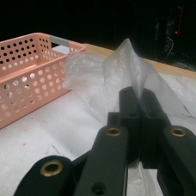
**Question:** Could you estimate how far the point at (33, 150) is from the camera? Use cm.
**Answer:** Estimated at 28.4 cm.

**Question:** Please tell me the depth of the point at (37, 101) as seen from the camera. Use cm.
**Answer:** It's about 36.0 cm away.

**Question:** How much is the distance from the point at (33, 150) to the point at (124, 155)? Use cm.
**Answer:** Around 25.4 cm.

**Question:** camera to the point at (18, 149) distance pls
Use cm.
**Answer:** The depth is 29.0 cm.

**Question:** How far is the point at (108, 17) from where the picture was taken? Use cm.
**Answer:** About 138.9 cm.

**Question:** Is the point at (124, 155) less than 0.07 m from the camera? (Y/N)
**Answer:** Y

